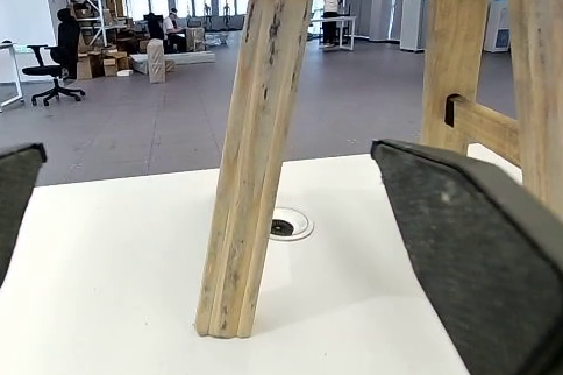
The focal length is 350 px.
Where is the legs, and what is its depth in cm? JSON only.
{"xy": [253, 164], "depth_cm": 20.6}
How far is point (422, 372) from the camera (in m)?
0.201
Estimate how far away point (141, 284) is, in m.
0.280
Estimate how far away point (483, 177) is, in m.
0.062
